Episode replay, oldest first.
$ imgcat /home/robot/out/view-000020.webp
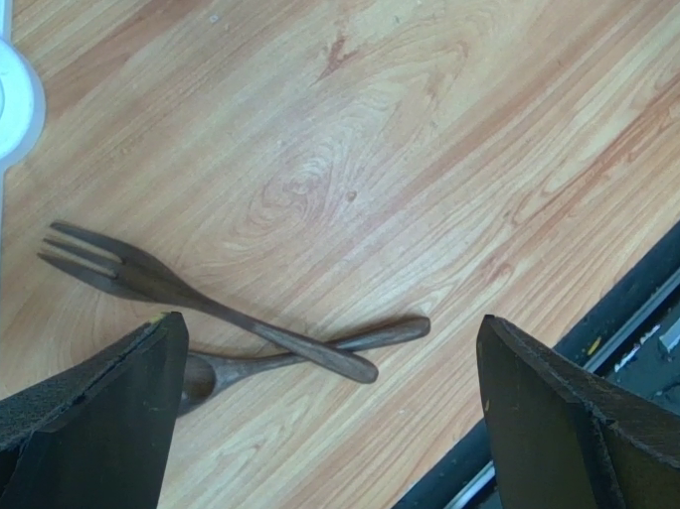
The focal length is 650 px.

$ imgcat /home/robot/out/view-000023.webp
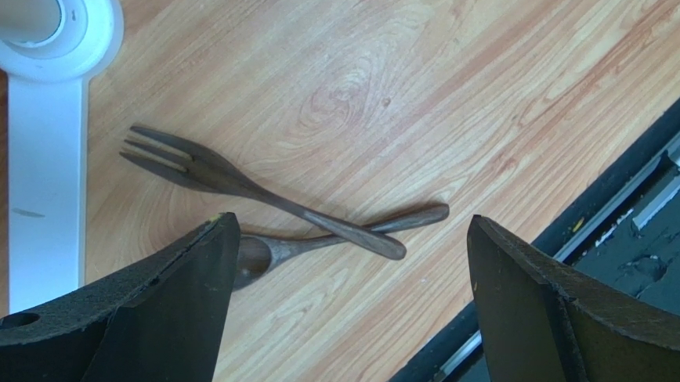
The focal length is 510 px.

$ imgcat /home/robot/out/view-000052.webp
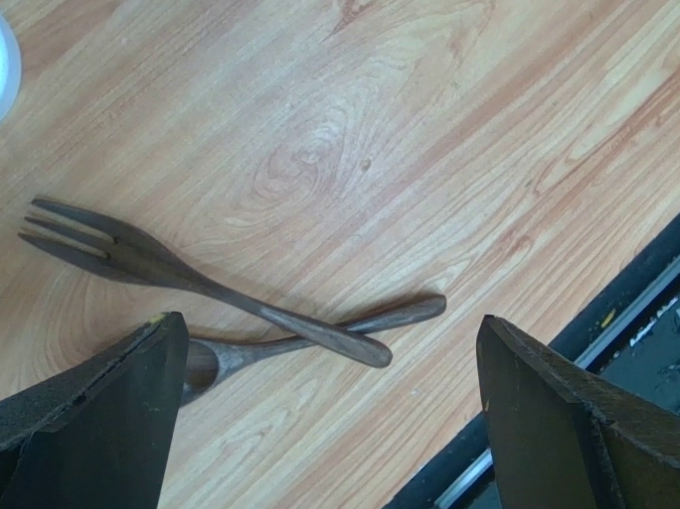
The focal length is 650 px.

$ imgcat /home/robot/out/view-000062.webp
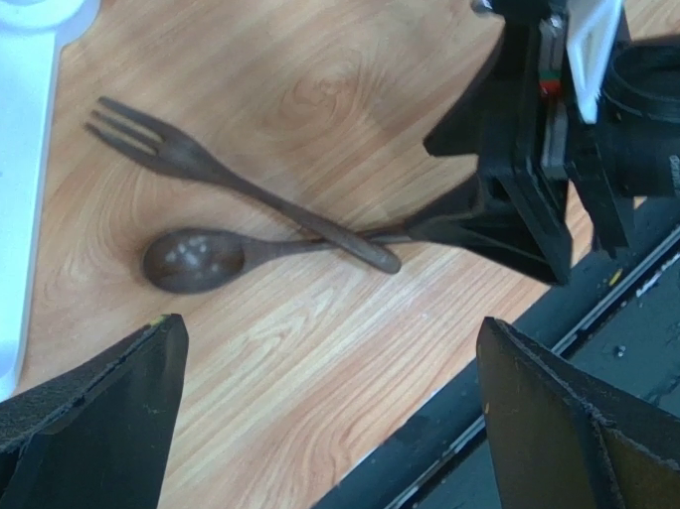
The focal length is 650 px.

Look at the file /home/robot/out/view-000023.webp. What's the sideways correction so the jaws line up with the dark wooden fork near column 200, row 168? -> 8.1 centimeters to the left
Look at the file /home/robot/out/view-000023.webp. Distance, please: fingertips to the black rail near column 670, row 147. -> 33.8 centimeters
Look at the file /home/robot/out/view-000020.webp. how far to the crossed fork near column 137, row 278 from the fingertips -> 16.5 centimeters
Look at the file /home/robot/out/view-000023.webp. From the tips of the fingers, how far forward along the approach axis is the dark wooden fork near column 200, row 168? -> 8.7 centimeters
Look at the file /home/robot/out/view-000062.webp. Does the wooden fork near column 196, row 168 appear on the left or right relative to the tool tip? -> Left
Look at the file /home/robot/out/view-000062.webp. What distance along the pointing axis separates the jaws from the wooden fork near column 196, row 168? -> 14.8 centimeters
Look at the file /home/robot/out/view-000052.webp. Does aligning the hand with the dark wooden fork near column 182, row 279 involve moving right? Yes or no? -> No
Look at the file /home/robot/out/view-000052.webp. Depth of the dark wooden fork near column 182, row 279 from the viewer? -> 26.6 centimeters
